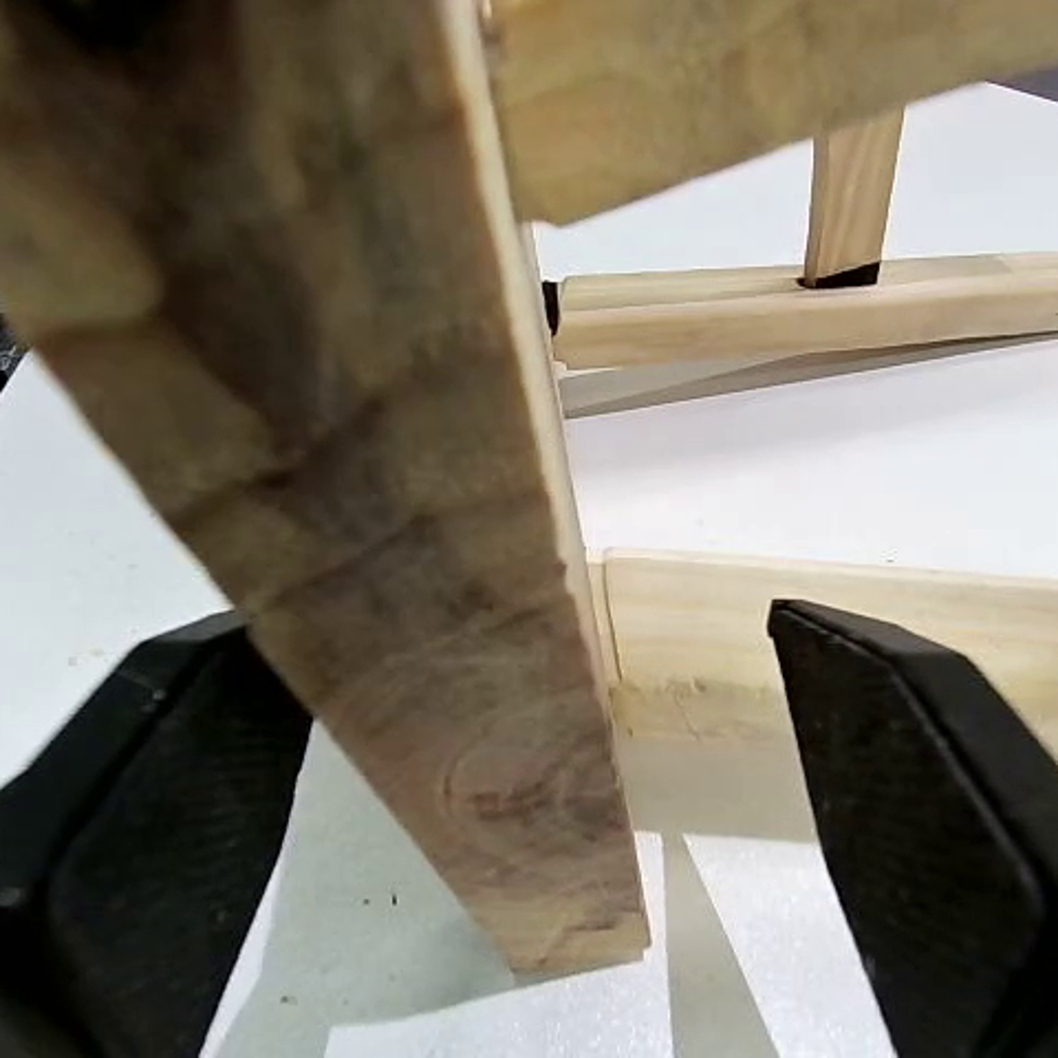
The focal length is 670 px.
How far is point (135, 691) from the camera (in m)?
0.07
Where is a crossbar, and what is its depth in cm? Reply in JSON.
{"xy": [860, 188], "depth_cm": 22.6}
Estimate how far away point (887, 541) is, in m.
0.18
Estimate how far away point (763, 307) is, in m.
0.24
